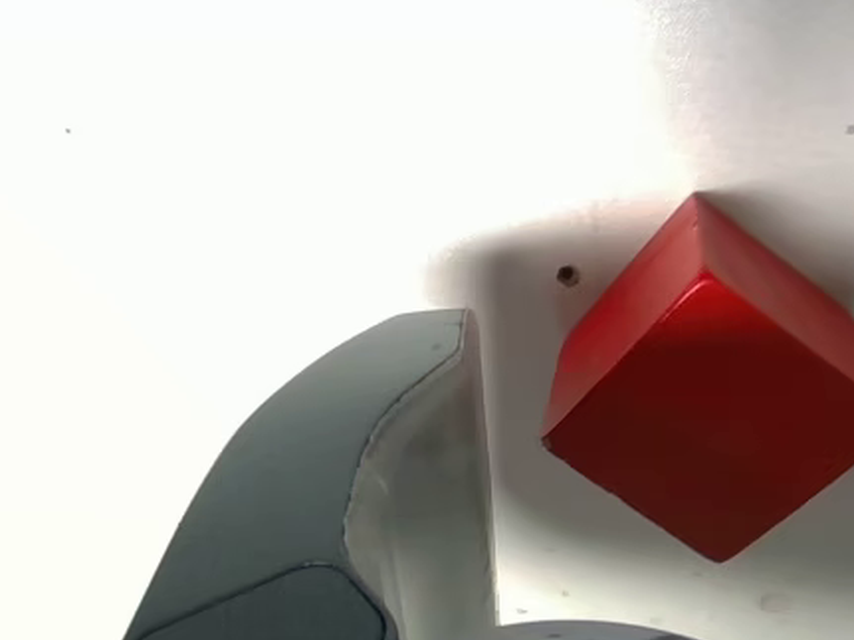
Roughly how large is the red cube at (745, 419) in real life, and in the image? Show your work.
Physical span ≈ 5.2 cm
Endpoints: (601, 299), (824, 485)
Apparent span = √((824 − 601)² + (485 − 299)²) = 290 px
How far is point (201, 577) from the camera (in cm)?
7.7
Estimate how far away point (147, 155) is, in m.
0.161
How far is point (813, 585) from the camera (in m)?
0.182
